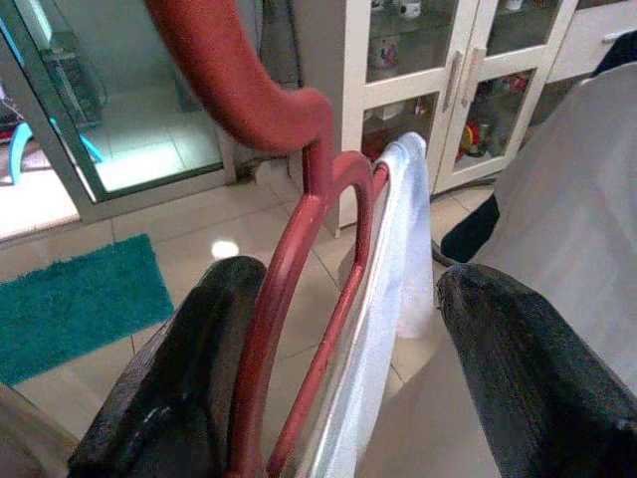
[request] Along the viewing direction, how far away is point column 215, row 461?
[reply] The camera is separated from point column 215, row 461 by 7.0 cm.
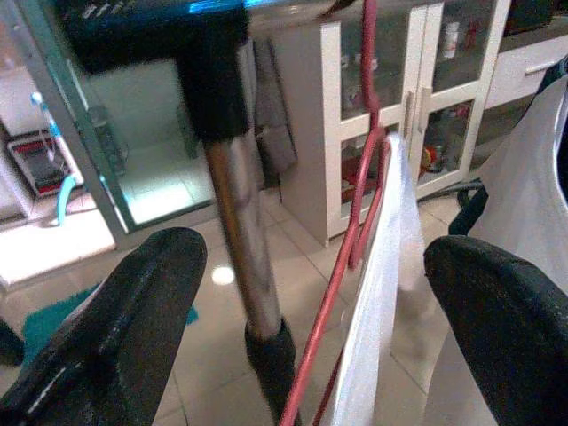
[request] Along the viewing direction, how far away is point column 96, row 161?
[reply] The camera is separated from point column 96, row 161 by 117.9 cm.
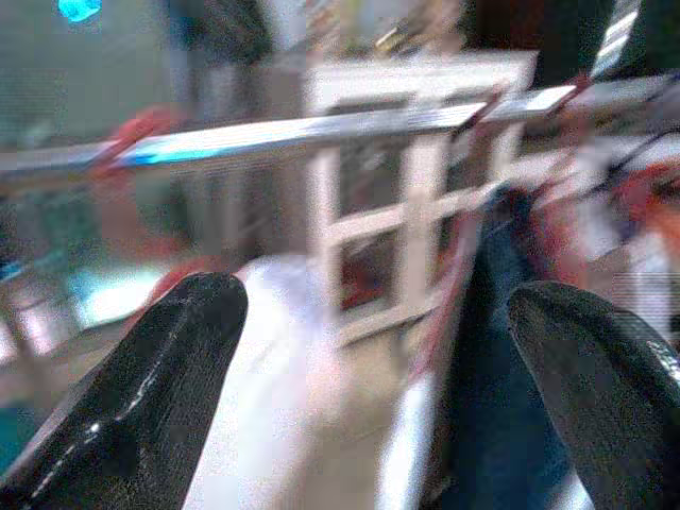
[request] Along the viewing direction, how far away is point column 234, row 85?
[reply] The camera is separated from point column 234, row 85 by 99.4 cm.
